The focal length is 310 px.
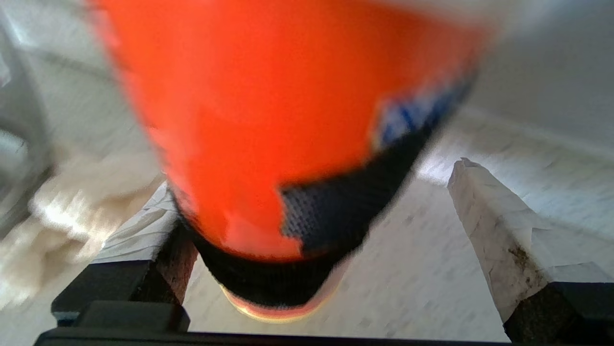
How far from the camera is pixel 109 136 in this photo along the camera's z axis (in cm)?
17.4

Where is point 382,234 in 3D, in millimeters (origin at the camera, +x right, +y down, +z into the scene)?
(41, 31, 171)

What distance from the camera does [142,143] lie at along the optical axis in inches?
6.77

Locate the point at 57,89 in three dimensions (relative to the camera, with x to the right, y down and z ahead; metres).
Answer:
(-0.159, -0.056, 0.197)

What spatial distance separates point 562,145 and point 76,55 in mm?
298

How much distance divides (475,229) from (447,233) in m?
0.076

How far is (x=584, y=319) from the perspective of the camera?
0.202 ft

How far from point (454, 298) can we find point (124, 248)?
0.149 m

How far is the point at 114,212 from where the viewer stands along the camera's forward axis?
0.454 feet

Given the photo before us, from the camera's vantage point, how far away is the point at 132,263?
7.4cm

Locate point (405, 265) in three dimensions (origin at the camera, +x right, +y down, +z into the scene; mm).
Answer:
(51, 46, 163)

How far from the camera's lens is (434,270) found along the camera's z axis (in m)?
0.162

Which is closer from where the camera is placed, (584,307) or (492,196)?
(584,307)

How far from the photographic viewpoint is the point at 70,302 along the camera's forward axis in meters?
0.065

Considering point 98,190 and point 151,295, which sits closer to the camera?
point 151,295

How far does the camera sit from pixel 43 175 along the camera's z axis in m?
0.143

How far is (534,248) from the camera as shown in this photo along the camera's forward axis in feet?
0.257

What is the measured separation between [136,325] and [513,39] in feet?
0.563

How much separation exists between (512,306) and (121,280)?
0.318 feet

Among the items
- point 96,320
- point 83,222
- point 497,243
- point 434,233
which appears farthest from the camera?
point 434,233

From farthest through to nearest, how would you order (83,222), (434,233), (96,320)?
(434,233), (83,222), (96,320)

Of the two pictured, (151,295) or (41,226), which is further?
(41,226)

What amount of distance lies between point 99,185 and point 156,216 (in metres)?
0.073
